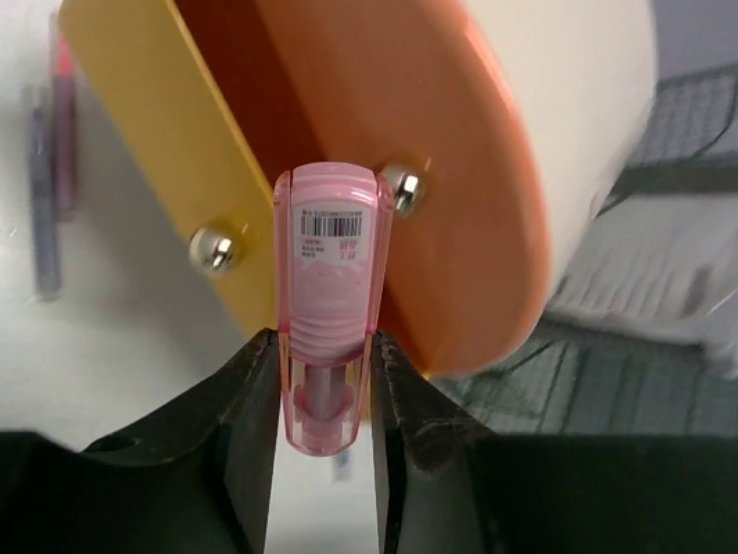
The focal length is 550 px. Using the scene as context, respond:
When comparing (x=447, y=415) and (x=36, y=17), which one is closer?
(x=447, y=415)

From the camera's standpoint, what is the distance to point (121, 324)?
1.089 feet

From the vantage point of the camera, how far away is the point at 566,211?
21.3cm

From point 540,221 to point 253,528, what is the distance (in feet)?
0.45

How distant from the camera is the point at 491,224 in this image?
0.646 feet

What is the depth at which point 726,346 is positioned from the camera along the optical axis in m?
0.36

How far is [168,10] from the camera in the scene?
174mm

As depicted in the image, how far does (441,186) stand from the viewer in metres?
0.20

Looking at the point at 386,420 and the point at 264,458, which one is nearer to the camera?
the point at 386,420

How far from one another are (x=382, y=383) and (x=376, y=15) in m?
0.13

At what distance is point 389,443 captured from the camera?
7.6cm

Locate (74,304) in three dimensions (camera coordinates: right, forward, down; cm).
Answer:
(-17.4, 31.2, 1.6)

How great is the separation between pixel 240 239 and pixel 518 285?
4.46 inches

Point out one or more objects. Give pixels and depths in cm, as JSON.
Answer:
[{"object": "barcode label", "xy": [332, 231], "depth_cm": 12.1}]

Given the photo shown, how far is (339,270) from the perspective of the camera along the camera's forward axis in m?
0.13

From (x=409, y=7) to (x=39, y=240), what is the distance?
244mm

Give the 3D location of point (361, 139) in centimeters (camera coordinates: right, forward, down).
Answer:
(-0.3, 20.5, -5.2)

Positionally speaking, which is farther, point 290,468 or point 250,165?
point 290,468
